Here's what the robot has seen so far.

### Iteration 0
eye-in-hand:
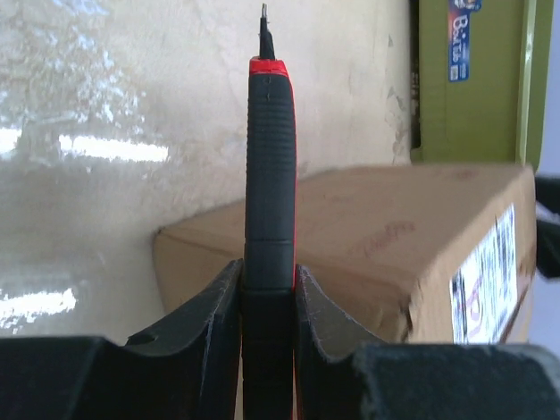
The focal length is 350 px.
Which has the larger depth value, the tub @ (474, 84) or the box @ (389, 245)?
the tub

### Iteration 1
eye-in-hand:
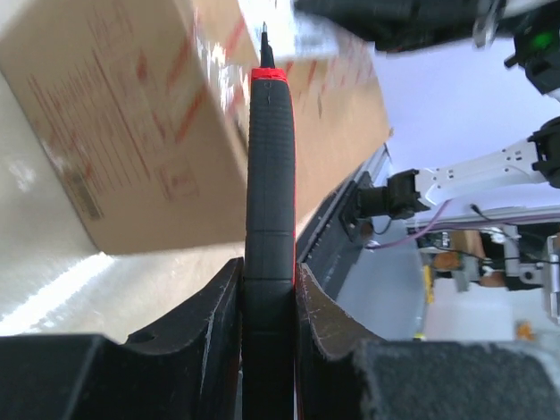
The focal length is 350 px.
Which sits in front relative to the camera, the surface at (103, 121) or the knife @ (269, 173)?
the knife @ (269, 173)
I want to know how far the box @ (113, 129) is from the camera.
about 22.6 centimetres
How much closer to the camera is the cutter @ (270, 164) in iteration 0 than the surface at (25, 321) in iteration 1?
13.8 centimetres

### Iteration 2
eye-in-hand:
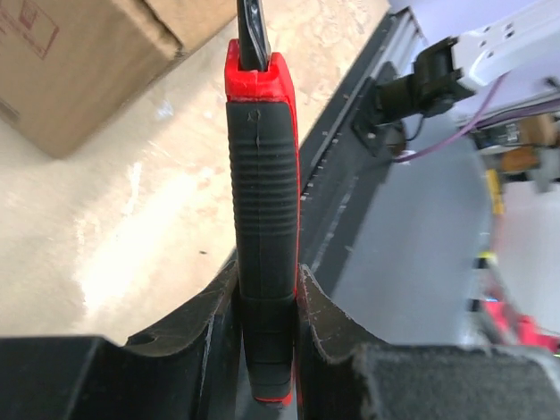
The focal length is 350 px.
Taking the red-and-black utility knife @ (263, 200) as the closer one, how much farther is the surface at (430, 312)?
about 53.0 centimetres
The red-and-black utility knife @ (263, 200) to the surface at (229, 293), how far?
about 3.2 centimetres
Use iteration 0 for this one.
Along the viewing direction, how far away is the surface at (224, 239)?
about 20.1 centimetres
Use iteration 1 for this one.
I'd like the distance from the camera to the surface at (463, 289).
about 154.2 centimetres

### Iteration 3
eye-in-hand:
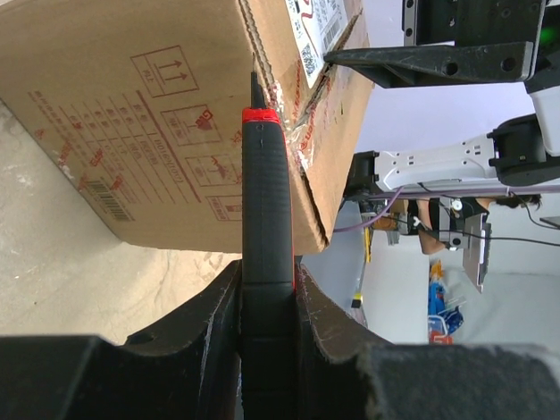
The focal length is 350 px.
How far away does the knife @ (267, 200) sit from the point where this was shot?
about 11.5 centimetres
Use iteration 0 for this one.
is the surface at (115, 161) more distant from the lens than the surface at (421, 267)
yep
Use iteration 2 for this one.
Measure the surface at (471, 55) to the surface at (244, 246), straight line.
about 47.2 centimetres
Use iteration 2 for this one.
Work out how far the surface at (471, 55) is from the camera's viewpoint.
about 43.7 centimetres
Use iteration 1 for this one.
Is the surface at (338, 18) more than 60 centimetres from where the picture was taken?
nope
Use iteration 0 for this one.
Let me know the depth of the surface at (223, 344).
about 9.0 centimetres
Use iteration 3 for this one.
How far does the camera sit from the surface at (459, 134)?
about 88.2 centimetres
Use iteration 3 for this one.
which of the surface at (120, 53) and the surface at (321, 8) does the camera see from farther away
the surface at (321, 8)
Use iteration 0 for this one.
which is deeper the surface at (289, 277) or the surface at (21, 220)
the surface at (21, 220)
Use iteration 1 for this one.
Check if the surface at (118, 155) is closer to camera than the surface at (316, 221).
yep
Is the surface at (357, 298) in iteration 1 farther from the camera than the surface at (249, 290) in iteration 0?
yep
